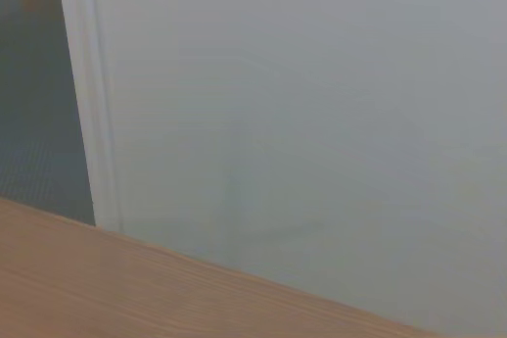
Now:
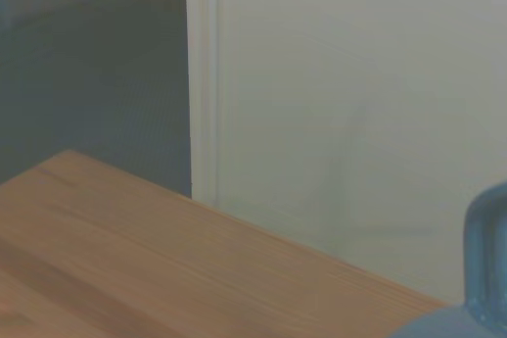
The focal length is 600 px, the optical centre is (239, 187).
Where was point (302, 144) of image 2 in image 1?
[197, 152]
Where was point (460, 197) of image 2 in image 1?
[348, 191]
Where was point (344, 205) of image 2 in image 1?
[243, 209]
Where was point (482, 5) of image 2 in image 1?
[344, 5]
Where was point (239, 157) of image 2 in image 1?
[137, 170]
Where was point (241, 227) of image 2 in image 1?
[117, 242]
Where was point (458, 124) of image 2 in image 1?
[337, 121]
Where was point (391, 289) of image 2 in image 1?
[265, 287]
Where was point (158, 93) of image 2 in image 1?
[66, 113]
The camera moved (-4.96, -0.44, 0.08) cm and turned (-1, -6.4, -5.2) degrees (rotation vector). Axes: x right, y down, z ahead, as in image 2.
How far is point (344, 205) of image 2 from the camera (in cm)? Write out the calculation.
Same point in image 1: (243, 209)
Lens distortion: small
With the camera's turn undone = (243, 209) rotated by (1, 6.4, 5.2) degrees = (309, 202)
Disparity in x = 309 − 344 = -35 px
Pixels from centre = 309 − 239 = 70 px
Depth = (focal length × move right − pixels from centre × move ahead) / disparity = (600 × (-4.96) − 70 × 0.08) / (-35) = (-2976 − 5.6) / (-35) = -2981.6 / (-35) = 85.2 cm
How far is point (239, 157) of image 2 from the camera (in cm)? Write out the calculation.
Same point in image 1: (137, 170)
Lens distortion: small
With the camera's turn undone = (137, 170) rotated by (1, 6.4, 5.2) degrees = (207, 154)
Disparity in x = 207 − 239 = -32 px
Pixels from centre = 207 − 239 = -32 px
Depth = (focal length × move right − pixels from centre × move ahead) / disparity = (600 × (-4.96) − (-32) × 0.08) / (-32) = (-2976 − (-2.56)) / (-32) = -2973.44 / (-32) = 92.9 cm
